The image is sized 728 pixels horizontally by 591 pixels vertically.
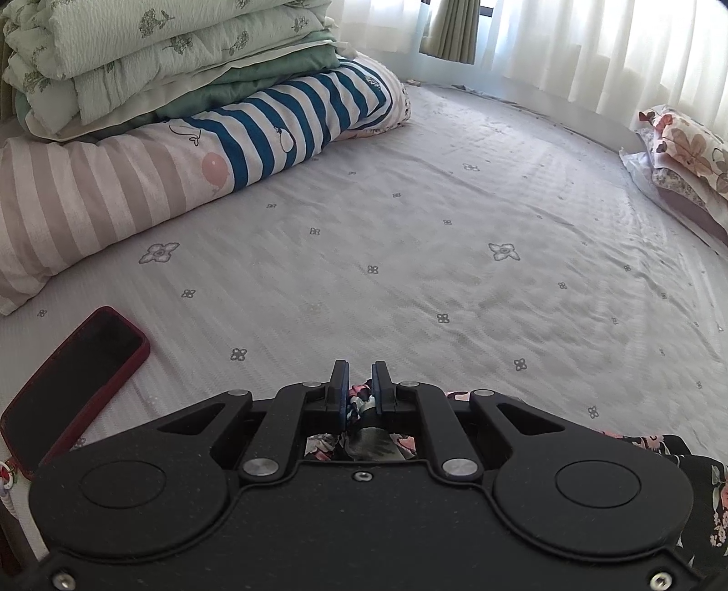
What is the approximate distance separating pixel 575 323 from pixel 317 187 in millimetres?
365

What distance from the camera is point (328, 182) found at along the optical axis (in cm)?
46.5

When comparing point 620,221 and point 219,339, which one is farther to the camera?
point 620,221

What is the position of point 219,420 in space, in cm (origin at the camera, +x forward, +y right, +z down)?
(7.6, -3.6, 3.4)

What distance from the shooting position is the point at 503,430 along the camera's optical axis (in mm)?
71

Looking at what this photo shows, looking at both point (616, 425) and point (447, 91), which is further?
point (447, 91)

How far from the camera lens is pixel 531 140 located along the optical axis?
855 mm

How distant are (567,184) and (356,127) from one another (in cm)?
46.9

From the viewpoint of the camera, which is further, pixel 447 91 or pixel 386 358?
pixel 447 91

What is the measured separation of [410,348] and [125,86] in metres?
0.397

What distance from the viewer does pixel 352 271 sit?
330 millimetres

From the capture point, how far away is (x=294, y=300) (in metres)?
0.293

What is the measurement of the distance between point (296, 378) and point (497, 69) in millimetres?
1559

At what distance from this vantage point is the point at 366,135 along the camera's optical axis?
2.068 feet

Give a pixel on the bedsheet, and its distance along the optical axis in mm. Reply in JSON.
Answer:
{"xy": [409, 254], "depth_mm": 362}

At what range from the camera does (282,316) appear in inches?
10.92

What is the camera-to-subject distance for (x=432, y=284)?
331 millimetres

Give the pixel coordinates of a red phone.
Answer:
(73, 382)

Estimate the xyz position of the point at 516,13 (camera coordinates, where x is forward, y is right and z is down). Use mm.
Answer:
(981, 651, -1155)

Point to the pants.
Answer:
(359,400)
